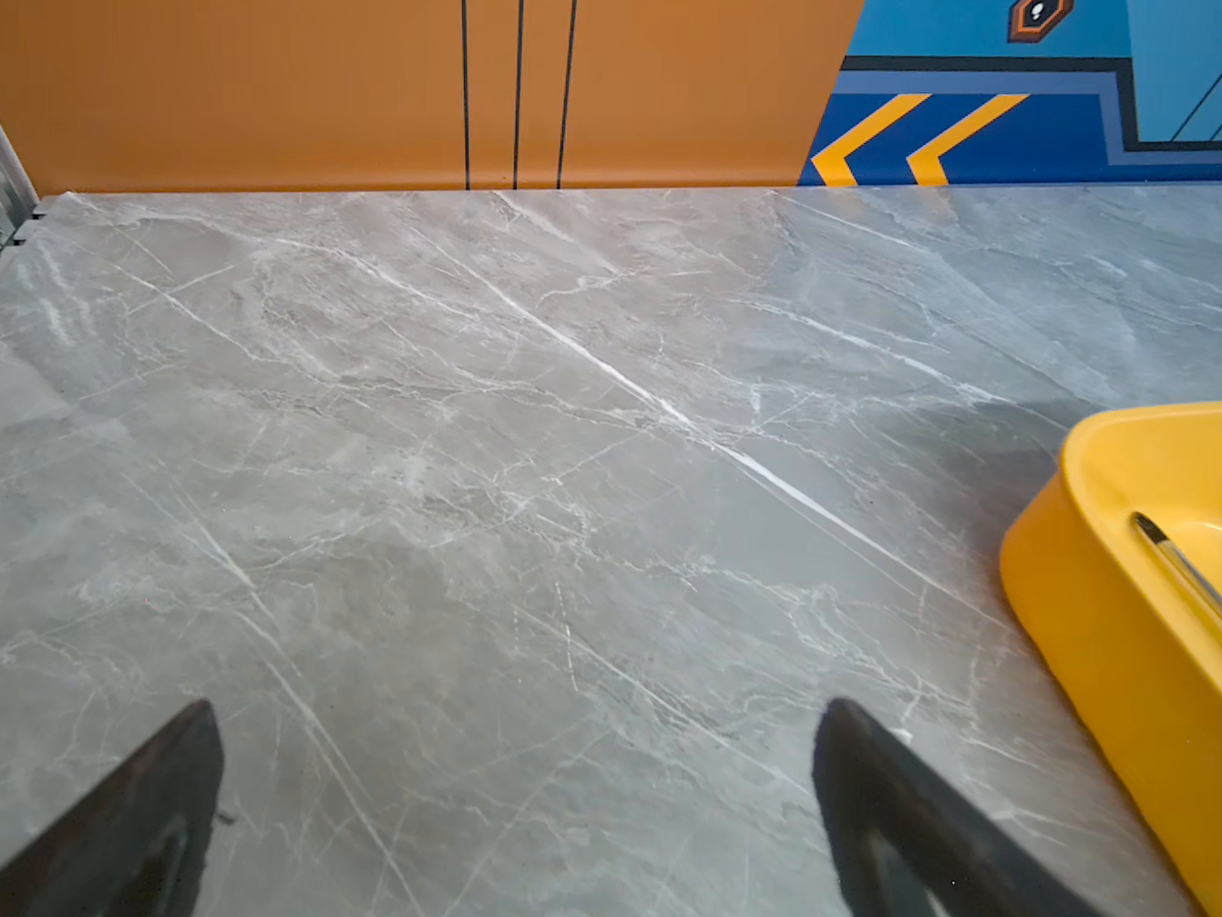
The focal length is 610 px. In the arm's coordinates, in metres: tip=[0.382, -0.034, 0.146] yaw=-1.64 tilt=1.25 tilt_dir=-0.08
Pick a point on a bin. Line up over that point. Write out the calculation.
Bin: pixel (1089, 617)
Where the gripper would land: (504, 891)
Gap right in the picture ≈ 0.199 m
Gap up in the picture ≈ 0.065 m
Picture right, in the arm's axes = (cos(yaw), sin(yaw)) = (cos(-1.64), sin(-1.64)) = (-0.069, -0.998)
Picture up, in the arm's axes = (-sin(yaw), cos(yaw)) = (0.998, -0.069)
Move = gap right · picture right + gap up · picture up = 0.199 · (-0.069, -0.998) + 0.065 · (0.998, -0.069) = (0.051, -0.203) m
New position = tip + move = (0.382, -0.034) + (0.051, -0.203) = (0.433, -0.237) m
Distance to move = √(0.051² + (-0.203)²) = 0.209 m
Lined up already (within 0.02 m)? 0.209 ≥ 0.02, so no
